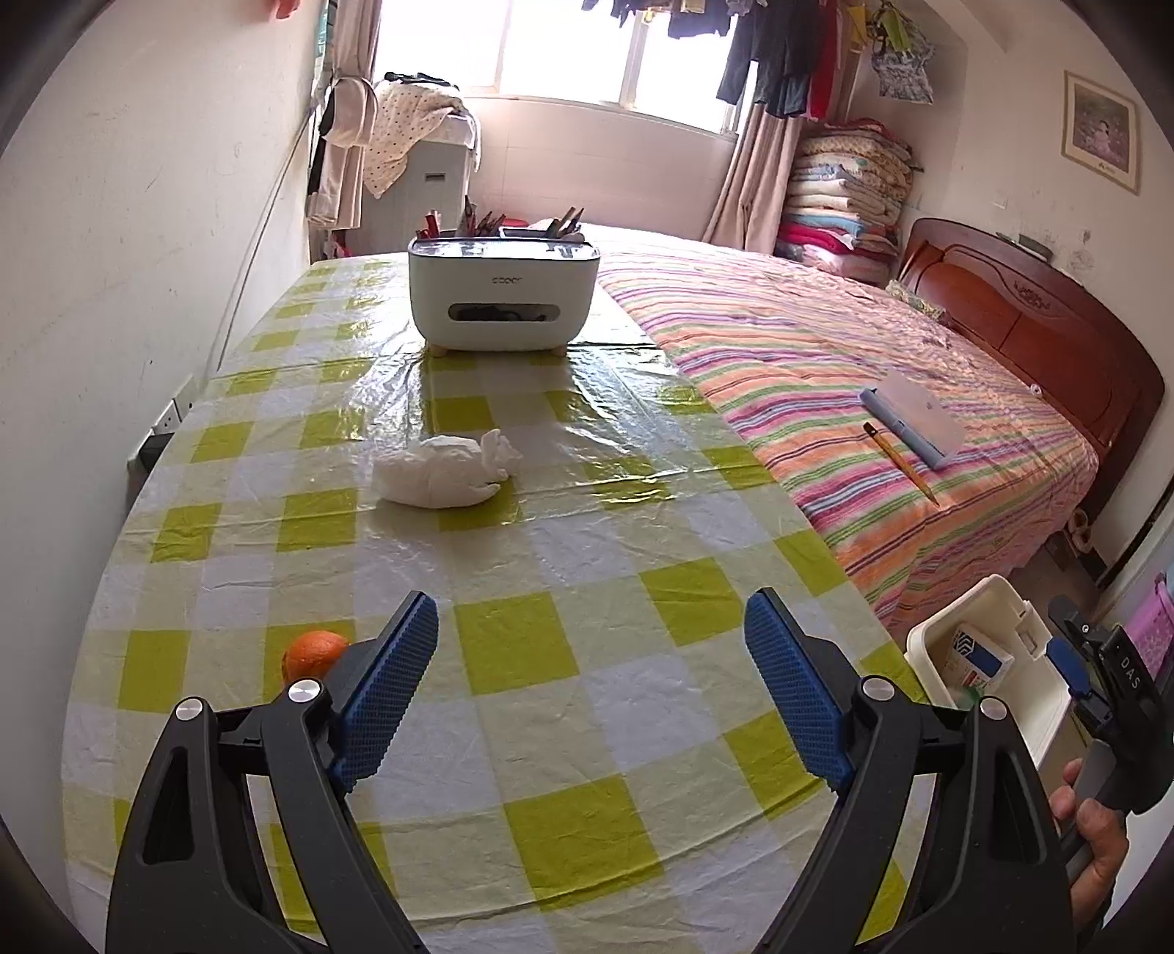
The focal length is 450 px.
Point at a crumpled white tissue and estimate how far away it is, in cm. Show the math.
Location: (439, 478)
Endpoints: (442, 435), (451, 508)
Size in the image = sqrt((451 - 442)^2 + (508 - 435)^2) = 74 px
Real size ≈ 4.7 cm
Distance = focal length * real size / size in the image = 450 * 4.7 / 74 = 28.6 cm
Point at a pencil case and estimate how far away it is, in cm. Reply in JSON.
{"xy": [914, 414], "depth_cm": 47.7}
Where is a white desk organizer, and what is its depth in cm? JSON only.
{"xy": [503, 293], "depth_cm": 40.9}
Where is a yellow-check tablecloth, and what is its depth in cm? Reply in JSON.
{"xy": [587, 557], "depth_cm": 27.8}
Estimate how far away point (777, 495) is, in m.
0.357
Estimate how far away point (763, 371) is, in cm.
54.2
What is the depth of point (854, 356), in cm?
69.2
